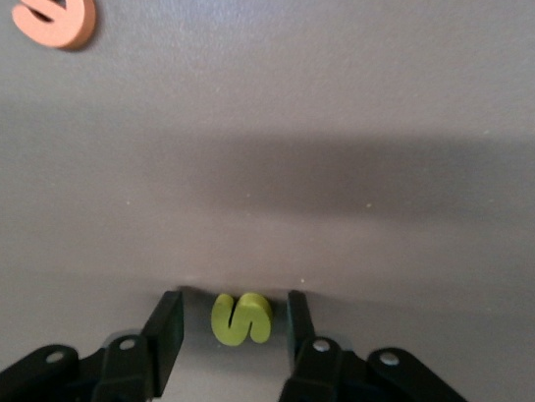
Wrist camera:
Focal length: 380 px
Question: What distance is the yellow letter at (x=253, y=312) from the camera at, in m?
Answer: Approximately 0.152 metres.

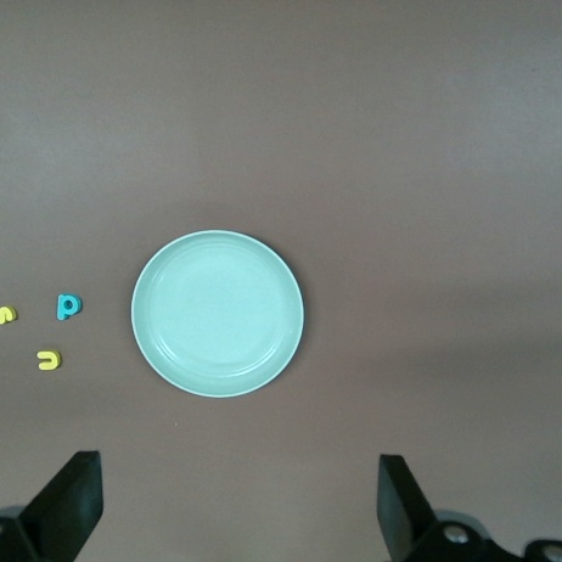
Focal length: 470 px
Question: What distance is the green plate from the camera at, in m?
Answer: Approximately 0.560 metres.

